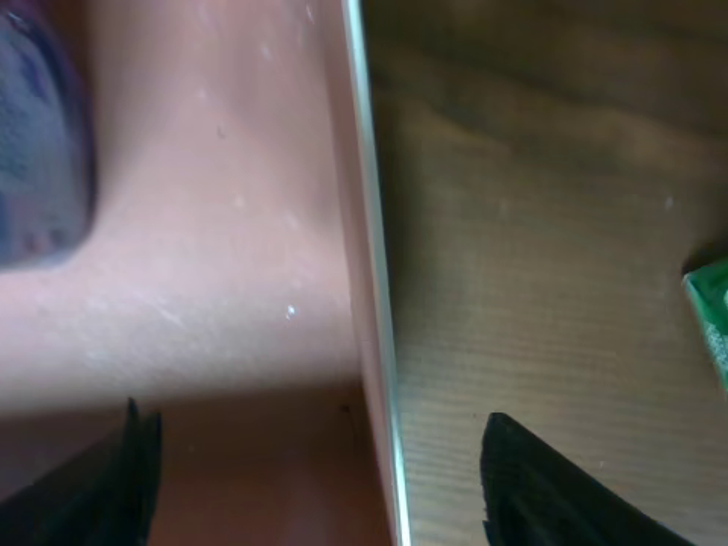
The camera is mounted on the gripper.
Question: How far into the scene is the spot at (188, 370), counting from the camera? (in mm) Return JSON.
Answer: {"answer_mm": 187}

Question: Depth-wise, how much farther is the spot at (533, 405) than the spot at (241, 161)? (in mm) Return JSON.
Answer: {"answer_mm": 33}

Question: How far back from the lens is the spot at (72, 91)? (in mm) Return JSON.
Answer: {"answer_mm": 159}

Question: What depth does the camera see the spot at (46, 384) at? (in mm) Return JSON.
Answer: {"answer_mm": 182}

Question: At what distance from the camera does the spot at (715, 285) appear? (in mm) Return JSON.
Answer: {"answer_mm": 186}

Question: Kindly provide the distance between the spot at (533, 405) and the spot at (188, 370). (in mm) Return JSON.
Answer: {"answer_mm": 138}

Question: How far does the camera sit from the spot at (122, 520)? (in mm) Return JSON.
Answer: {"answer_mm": 77}

